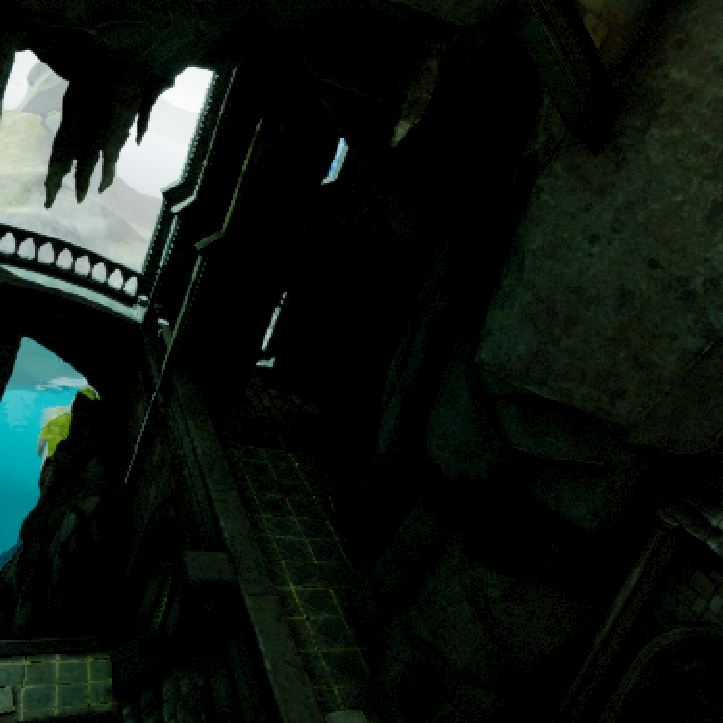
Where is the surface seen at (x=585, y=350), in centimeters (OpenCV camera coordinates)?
(310, -15, 817)

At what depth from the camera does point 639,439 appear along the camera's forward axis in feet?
26.6

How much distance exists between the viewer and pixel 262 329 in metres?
21.3

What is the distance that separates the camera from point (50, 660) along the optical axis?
1859 cm

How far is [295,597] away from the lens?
1373 cm

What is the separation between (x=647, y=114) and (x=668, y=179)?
2.69 feet

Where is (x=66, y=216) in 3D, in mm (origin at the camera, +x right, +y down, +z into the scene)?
(-34720, -17464, 77009)

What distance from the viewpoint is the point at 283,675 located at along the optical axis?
10.6 metres

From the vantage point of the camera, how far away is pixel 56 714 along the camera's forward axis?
56.3 feet

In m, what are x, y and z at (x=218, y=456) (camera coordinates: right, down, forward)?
(-3.67, 2.48, 16.71)

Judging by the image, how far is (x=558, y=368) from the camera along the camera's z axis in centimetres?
836

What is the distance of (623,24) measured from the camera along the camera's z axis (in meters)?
6.89

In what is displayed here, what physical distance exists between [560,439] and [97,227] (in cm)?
8019

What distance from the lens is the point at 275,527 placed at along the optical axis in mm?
15924

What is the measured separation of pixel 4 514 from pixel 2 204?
51.3 m

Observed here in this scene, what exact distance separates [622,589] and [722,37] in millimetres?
8029
